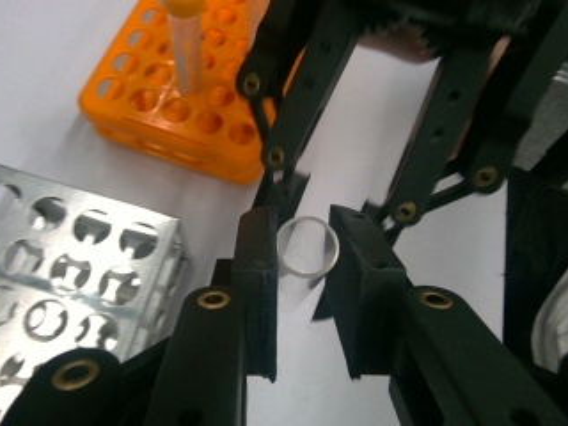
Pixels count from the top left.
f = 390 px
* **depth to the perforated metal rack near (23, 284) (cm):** 16.8
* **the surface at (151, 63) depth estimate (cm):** 25.2
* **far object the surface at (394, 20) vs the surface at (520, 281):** surface at (520, 281)
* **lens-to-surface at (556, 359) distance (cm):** 35.7
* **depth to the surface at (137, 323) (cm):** 17.3
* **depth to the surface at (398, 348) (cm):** 7.4
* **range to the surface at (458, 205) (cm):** 30.8
